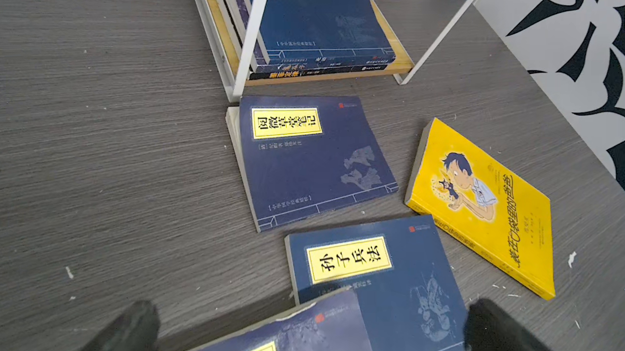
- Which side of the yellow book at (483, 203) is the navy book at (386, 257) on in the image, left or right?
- left
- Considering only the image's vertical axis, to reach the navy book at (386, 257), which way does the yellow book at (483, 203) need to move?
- down
